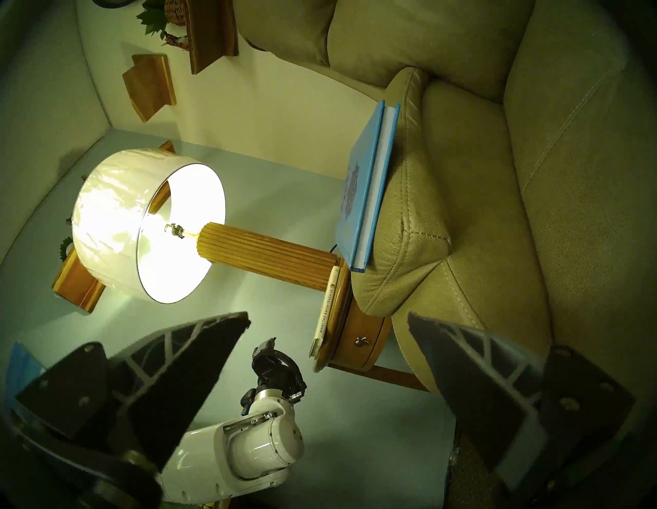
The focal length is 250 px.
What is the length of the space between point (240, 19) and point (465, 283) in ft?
2.484

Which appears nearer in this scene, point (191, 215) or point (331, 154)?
point (191, 215)

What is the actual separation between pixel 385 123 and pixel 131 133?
82.00 inches

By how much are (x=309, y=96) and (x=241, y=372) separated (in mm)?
1229

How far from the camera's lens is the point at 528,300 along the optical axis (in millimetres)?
181

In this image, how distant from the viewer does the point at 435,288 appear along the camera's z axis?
0.692 ft

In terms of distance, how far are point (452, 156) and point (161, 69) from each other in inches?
60.64

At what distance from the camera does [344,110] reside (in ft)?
3.734

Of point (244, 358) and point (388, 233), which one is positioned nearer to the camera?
point (388, 233)

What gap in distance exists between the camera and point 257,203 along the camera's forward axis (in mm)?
1333

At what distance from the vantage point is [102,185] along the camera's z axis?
55.8 centimetres

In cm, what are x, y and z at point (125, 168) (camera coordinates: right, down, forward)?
(-53.1, -21.5, 59.0)

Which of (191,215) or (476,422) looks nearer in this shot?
(476,422)

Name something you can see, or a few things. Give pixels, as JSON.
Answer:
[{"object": "blue book", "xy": [358, 192]}]

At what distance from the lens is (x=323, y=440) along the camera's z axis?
815 mm

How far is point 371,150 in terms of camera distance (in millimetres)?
229

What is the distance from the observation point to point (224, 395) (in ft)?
2.777

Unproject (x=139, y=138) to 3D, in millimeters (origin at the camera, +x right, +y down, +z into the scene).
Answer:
(-1282, -766, 1532)
